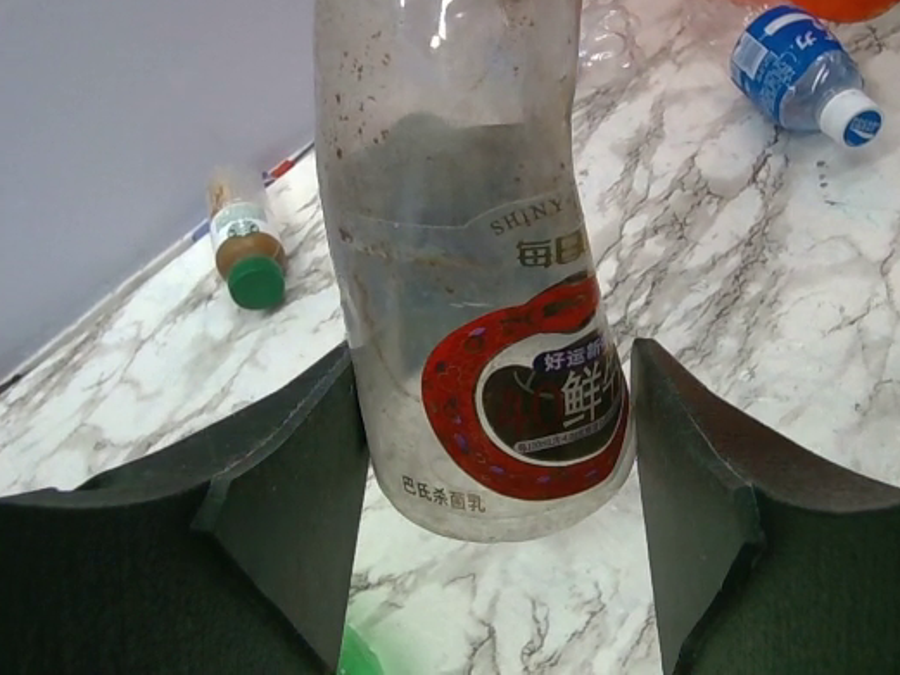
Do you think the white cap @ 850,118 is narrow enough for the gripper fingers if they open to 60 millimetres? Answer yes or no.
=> yes
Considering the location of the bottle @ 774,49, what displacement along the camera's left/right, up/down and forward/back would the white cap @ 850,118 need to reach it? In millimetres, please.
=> left 31 millimetres / up 54 millimetres / forward 41 millimetres
